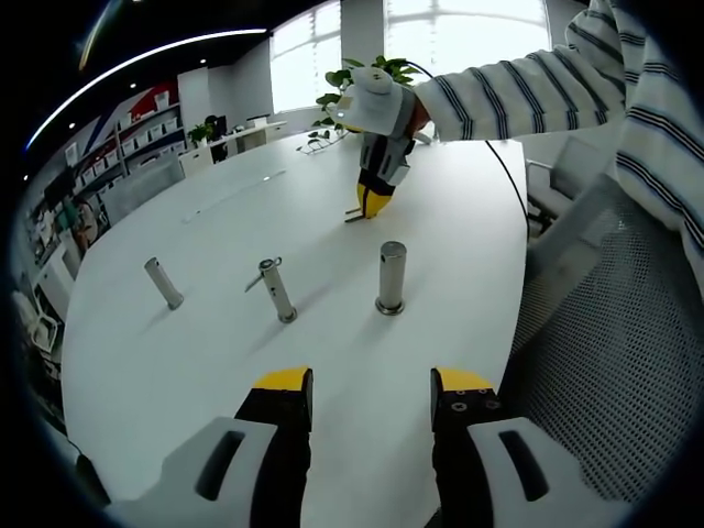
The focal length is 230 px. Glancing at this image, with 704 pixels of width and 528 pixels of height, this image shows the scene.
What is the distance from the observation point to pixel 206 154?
201.3 cm

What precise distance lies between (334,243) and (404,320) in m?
0.14

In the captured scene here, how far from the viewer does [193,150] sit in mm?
2266

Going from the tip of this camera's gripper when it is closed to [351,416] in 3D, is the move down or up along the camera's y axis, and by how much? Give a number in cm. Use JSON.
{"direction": "down", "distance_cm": 4.3}

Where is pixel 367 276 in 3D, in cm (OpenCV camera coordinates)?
(0.0, 0.8, 24.3)

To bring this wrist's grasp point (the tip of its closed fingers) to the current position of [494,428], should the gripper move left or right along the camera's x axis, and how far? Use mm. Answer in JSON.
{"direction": "right", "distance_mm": 39}

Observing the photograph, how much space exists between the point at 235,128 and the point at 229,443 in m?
4.00

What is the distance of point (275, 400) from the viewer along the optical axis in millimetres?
71

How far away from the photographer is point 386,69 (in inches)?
23.72

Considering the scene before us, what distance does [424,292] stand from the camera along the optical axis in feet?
0.73

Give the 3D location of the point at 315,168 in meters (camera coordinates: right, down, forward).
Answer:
(-0.134, -0.255, 0.546)

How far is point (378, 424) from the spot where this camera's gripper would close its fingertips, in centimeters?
5.0

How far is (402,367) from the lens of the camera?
0.17m

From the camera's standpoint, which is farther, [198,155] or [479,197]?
[198,155]

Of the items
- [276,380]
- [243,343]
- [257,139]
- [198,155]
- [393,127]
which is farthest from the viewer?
[257,139]

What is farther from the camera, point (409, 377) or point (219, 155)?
point (219, 155)

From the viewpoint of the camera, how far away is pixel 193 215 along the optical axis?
1.328 feet

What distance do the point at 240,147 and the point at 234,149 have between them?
16.97 inches

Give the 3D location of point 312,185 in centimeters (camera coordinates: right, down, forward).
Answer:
(-11.3, -17.3, 45.2)

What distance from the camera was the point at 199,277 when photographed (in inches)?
9.70

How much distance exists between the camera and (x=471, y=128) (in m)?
0.21

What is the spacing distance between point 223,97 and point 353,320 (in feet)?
19.24

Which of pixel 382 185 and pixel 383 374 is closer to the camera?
pixel 383 374

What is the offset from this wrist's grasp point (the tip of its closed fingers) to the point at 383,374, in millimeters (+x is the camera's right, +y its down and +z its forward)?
(8, 21, 46)

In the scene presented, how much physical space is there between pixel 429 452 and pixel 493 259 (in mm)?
228

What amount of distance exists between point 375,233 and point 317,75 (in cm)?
355.0

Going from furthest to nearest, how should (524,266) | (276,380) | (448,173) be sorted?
(448,173) > (524,266) > (276,380)
